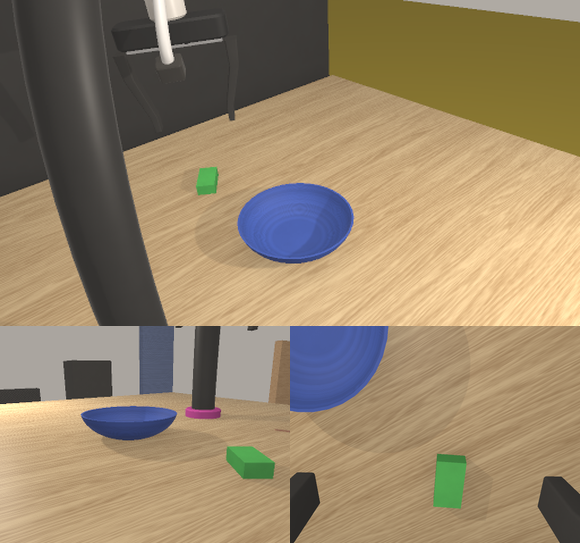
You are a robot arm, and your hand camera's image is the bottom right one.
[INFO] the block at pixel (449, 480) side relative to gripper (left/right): right
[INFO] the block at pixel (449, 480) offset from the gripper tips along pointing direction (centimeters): 15.4
